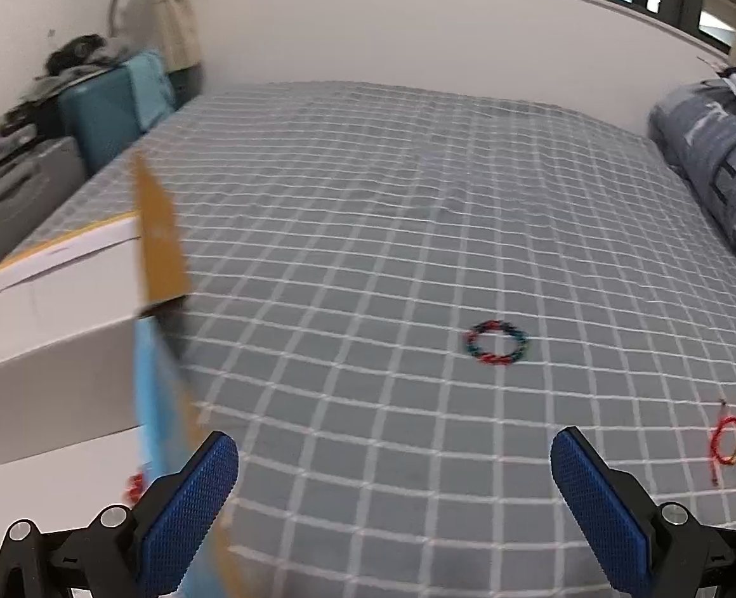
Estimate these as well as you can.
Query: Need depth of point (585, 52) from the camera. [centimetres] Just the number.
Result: 80.7
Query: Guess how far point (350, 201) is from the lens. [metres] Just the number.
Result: 0.618
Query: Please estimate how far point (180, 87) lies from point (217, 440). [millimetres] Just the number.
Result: 1350
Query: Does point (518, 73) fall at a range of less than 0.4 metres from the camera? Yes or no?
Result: No.
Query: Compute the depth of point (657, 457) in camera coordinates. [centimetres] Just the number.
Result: 26.6
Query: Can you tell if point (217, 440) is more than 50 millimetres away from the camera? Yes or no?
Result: Yes.
